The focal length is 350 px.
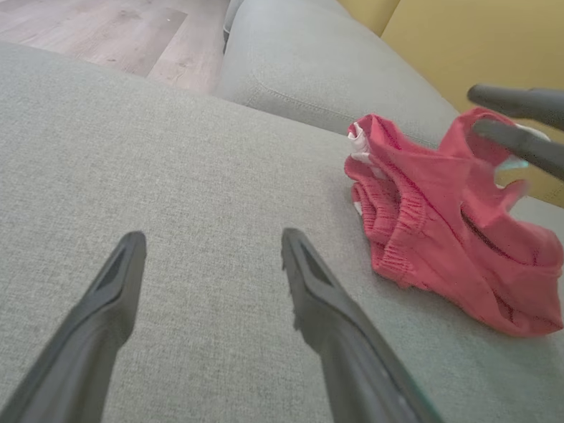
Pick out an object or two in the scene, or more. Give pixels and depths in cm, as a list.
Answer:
- garment [442, 239]: 24.9 cm
- yellow backrest [471, 15]: 109.1 cm

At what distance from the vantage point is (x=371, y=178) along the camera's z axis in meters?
0.29

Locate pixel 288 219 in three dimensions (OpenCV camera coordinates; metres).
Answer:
(0.004, 0.006, 0.273)

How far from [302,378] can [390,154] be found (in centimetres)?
16.4

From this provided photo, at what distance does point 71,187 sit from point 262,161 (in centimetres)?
16.7

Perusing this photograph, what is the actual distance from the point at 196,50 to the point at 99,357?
5.977 ft

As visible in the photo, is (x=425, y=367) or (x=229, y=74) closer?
(x=425, y=367)

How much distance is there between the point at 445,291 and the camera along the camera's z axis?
255 millimetres

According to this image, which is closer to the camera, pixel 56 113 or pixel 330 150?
pixel 56 113

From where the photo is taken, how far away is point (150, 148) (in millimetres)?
275

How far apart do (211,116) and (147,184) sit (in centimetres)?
14.9

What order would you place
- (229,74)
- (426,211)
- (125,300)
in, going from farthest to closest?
(229,74), (426,211), (125,300)

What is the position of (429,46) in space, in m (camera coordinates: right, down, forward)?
(0.475, -0.541, 1.236)

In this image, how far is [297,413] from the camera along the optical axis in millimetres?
175

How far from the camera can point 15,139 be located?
0.23 m

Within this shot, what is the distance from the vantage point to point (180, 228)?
0.734 ft

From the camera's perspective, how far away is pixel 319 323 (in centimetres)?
8.1

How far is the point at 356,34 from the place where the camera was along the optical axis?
1.15 metres
